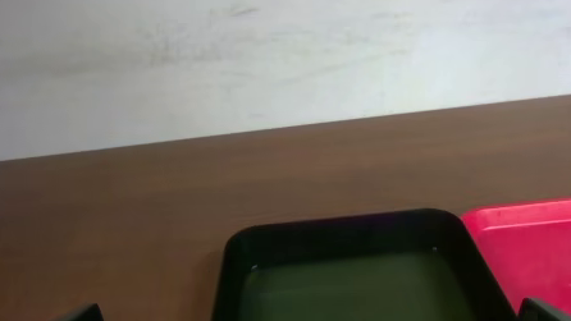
**In the actual world, the spot at pixel (364,83) is how far from the spot at pixel (474,290)? In mm, please.**
375

**In the actual world, the spot at pixel (137,114) is how far from the spot at pixel (452,247)? In mm, please.**
470

**In the actual world, the spot at pixel (342,39) is how far from the spot at pixel (323,76)? In mm, please.**
57

